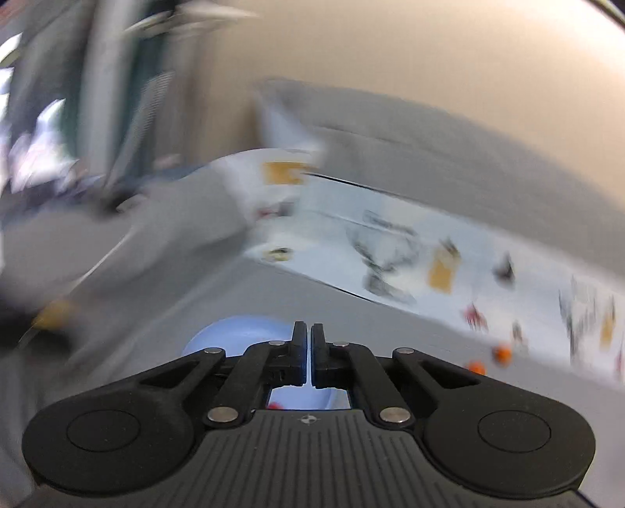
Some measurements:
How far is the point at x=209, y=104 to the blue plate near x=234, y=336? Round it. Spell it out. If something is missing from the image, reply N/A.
Ninety-four centimetres.
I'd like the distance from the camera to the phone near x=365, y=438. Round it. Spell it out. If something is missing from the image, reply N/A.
N/A
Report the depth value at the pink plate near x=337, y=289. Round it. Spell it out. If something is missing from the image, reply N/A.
N/A
